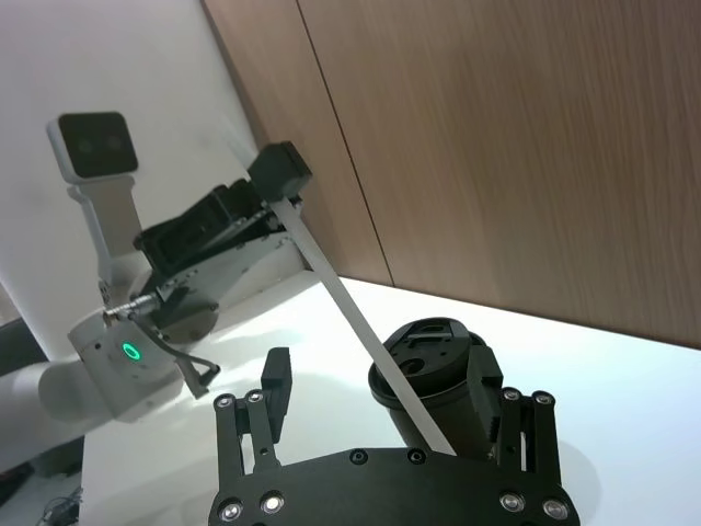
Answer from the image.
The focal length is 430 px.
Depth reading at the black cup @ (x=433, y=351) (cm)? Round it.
30 cm.

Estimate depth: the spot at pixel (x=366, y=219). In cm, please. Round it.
71 cm.

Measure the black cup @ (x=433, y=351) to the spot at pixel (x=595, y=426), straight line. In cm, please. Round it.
15 cm.

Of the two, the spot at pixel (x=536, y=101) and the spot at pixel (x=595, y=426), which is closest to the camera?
The spot at pixel (x=595, y=426).

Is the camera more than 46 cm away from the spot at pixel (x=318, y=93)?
Yes.

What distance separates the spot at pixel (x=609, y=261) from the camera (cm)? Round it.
40 cm.

